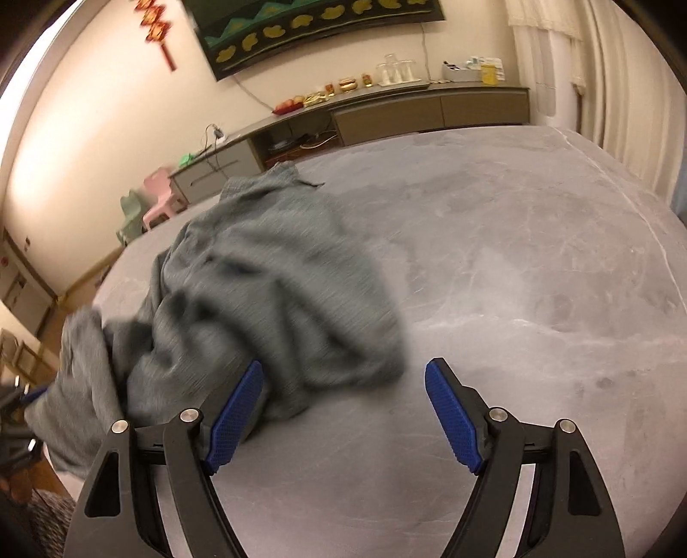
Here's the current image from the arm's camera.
**Question:** How far do you reckon the surface at (493,329) is from the grey marble-look table located at (536,266) (cm)?
**Answer:** 8.5 cm

**Question:** which is nearer, the surface at (515,394) or the grey marble-look table located at (536,266)
**Answer:** the surface at (515,394)

**Question:** How far into the scene is the surface at (486,384), counting from the camera (cm)?
**Answer:** 15.4 cm

**Question:** Of the surface at (493,329) and the surface at (536,435), which one is farther from the camera?
**Answer:** the surface at (493,329)

**Question:** The surface at (220,484) closer than the surface at (536,429)? Return a boolean.
**Answer:** false

**Question:** what's the real distance the surface at (486,384) to the surface at (176,423)
Answer in cm.
**Answer:** 17.9 cm

**Question:** How far is the surface at (176,423) from where the picture was taken (cm)?
**Answer:** 6.5 cm

**Question:** Any idea how far the surface at (515,394) is from the surface at (220,484) (cm)?
**Answer:** 23.5 cm

